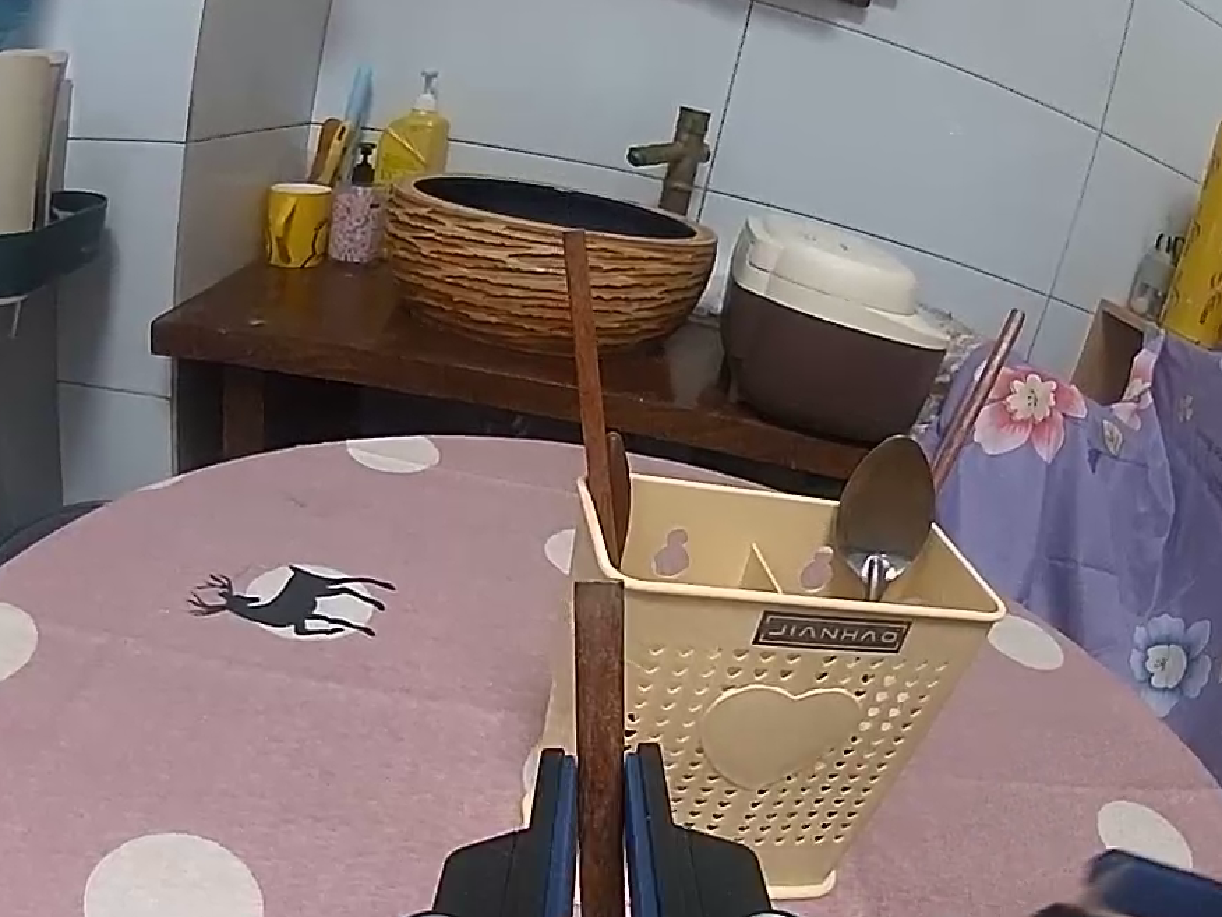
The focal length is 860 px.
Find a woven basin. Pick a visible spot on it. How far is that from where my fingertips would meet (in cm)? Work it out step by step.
Where the fingertips would meet: pixel (599, 777), depth: about 13.1 cm
Woven basin: pixel (477, 263), depth: about 80.7 cm
Ahead = object depth - fingertip depth = 80.7 - 13.1 = 67.6 cm
Right of the fingertips: about -12.1 cm
Down from the fingertips: about -32.2 cm
Straight-line distance = sqrt(ahead^2 + right^2 + down^2) = sqrt(67.6^2 + (-12.1)^2 + (-32.2)^2) = 75.8 cm
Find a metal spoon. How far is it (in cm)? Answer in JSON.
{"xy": [880, 521], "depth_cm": 30.5}
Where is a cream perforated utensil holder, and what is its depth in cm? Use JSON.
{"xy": [780, 698], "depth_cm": 26.8}
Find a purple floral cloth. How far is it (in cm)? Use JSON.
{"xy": [1214, 533], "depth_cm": 88.5}
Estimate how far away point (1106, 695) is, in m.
0.531
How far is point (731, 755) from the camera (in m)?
0.281
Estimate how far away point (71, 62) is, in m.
0.687
